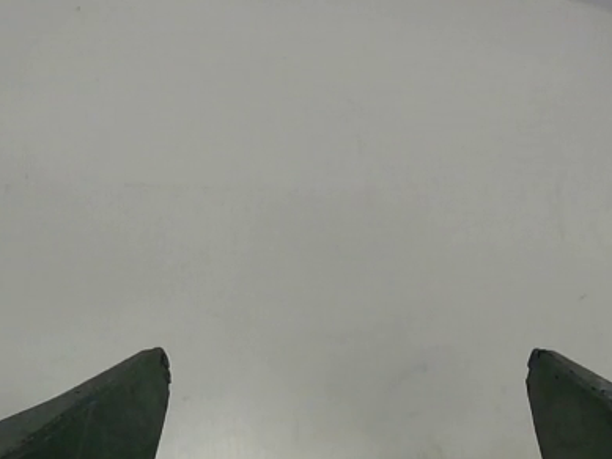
Weighing the surface at column 10, row 172 against the surface at column 257, row 95 for camera distance, the nearer is the surface at column 10, row 172.
The surface at column 416, row 349 lies at roughly 46.6cm from the camera.
From the lens, the surface at column 357, row 420 is about 42.4cm away.
Going straight from the surface at column 10, row 172 to the surface at column 357, row 420 covers 27.3cm.
Going straight from the surface at column 175, row 121 to the surface at column 416, row 349 covers 24.2cm.
